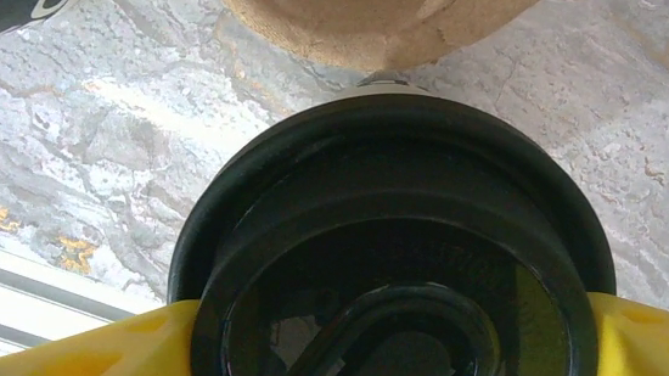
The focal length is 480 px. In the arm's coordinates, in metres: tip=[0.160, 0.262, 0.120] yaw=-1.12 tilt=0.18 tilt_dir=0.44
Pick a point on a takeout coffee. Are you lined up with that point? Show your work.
Takeout coffee: pixel (387, 263)
Going straight down, the gripper lands at: (393, 321)
Gap right in the image ≈ -0.001 m
Gap up in the image ≈ 0.021 m
Image right, in the arm's axes = (cos(yaw), sin(yaw)) = (cos(-1.12), sin(-1.12)) = (0.436, -0.900)
Image up, in the arm's axes = (-sin(yaw), cos(yaw)) = (0.900, 0.436)
Move = gap right × image right + gap up × image up = -0.001 × (0.436, -0.900) + 0.021 × (0.900, 0.436) = (0.018, 0.010) m
New position = tip + move = (0.160, 0.262) + (0.018, 0.010) = (0.178, 0.272) m
Length of the move = √(0.018² + 0.010²) = 0.021 m
Lined up (within 0.02 m)? 0.021 ≥ 0.02, so no
